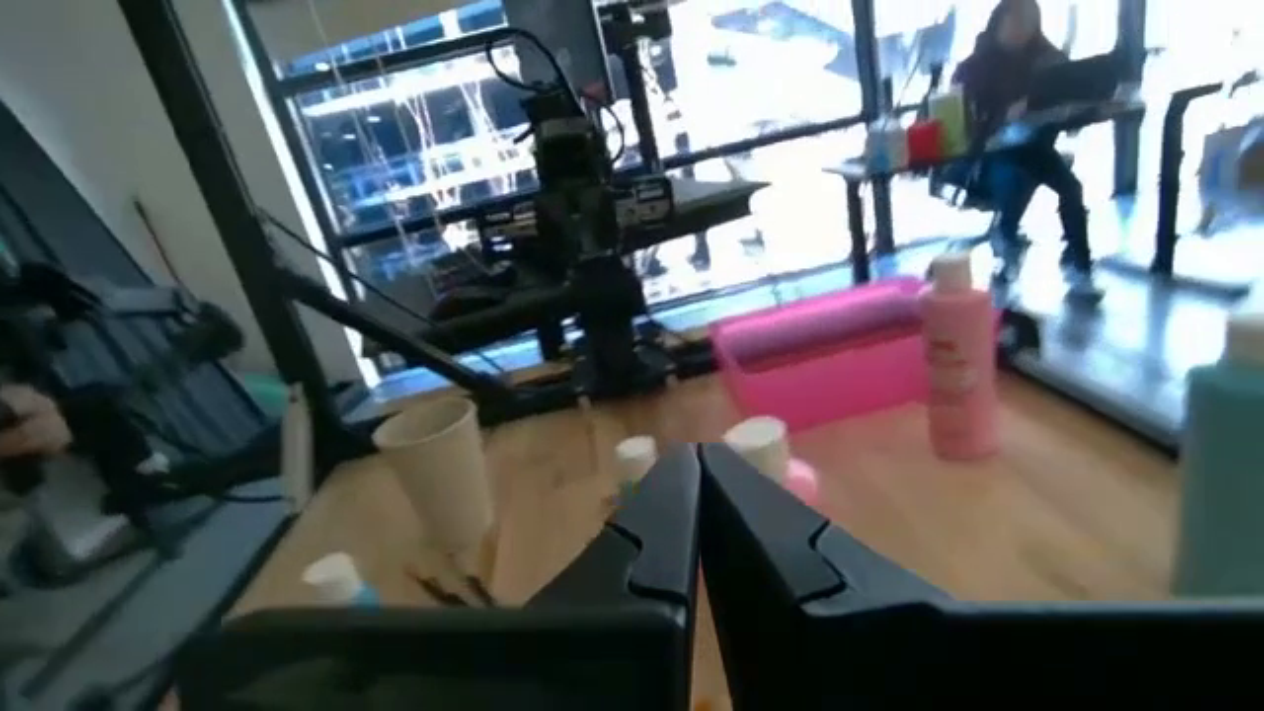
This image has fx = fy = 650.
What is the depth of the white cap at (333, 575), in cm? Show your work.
Physical size ≈ 3.0 cm
Edge pixels: (319, 561), (355, 597)
Apparent size = sqrt((355 - 319)^2 + (597 - 561)^2) = 51 px
Depth = focal length * physical size / apparent size = 650 * 3.0 / 51 = 38.2 cm
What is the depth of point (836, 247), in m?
3.611
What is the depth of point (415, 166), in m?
3.397
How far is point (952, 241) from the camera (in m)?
3.420
